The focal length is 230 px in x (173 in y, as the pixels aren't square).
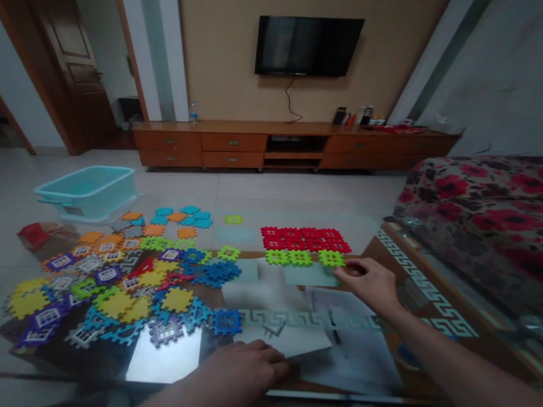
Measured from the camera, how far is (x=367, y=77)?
1.982 m

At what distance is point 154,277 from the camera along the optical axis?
0.450 m

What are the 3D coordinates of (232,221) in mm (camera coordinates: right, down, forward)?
(-125, 73, 697)

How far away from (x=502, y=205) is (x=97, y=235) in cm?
141.6

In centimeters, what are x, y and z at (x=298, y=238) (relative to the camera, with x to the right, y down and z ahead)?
(6.9, 12.6, 63.5)

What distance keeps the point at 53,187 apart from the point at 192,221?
0.406 meters

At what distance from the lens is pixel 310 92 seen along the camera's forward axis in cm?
196.5

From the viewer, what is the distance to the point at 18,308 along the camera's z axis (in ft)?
1.118

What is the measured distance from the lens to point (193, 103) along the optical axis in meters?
1.768

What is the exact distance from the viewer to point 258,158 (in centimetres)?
190.4

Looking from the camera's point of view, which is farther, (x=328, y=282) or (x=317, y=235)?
(x=317, y=235)

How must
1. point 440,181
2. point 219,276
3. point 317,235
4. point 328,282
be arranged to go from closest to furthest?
point 219,276 < point 328,282 < point 317,235 < point 440,181

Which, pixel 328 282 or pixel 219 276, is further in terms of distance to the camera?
pixel 328 282

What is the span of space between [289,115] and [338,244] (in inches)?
72.88

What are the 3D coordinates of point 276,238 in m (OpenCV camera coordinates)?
(0.011, 0.126, 0.625)

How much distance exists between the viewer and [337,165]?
2.054 meters

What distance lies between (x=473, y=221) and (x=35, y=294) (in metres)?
1.361

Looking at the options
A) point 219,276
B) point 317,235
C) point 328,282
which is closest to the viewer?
point 219,276

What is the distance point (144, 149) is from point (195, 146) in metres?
0.410

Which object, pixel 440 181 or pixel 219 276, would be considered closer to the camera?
pixel 219 276

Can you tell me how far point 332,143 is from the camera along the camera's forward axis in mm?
1871

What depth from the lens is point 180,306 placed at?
0.404m

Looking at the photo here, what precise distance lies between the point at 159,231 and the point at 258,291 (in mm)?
377
